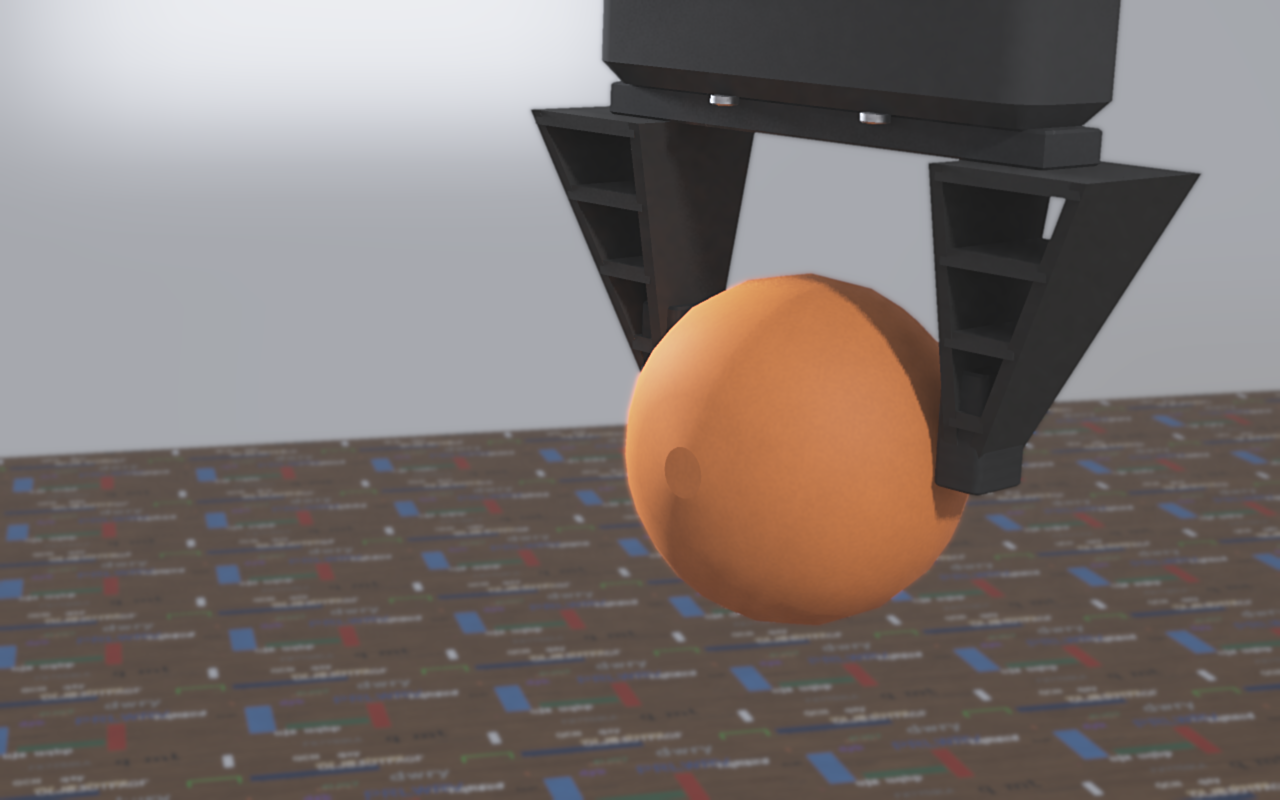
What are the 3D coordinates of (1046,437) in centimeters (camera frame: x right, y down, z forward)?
(88.8, 8.2, 466.9)

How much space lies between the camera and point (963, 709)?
118.80 inches

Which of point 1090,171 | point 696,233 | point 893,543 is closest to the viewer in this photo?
point 1090,171

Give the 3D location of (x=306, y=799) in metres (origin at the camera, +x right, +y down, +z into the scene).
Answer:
(-0.421, 0.504, 2.694)

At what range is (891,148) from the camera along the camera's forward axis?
0.35 m

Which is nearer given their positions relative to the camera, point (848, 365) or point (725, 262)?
point (848, 365)

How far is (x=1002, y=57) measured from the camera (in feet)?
1.05

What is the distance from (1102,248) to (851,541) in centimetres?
6.2

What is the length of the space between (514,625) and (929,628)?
65.5 cm

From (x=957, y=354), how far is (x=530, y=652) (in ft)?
9.66

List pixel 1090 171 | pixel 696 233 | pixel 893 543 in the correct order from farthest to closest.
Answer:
pixel 696 233 → pixel 893 543 → pixel 1090 171

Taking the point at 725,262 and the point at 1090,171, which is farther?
the point at 725,262

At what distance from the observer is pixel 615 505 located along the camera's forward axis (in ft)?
13.44

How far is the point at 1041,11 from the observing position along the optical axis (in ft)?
1.04

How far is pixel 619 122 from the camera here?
381mm

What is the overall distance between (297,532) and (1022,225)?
3633 millimetres

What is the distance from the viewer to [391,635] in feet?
10.92

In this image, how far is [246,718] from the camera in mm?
2973

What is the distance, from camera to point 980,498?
13.639 ft

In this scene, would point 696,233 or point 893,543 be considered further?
point 696,233

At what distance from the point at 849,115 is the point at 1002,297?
3.9 centimetres

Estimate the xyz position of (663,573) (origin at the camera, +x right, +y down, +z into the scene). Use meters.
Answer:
(0.040, 0.297, 3.659)
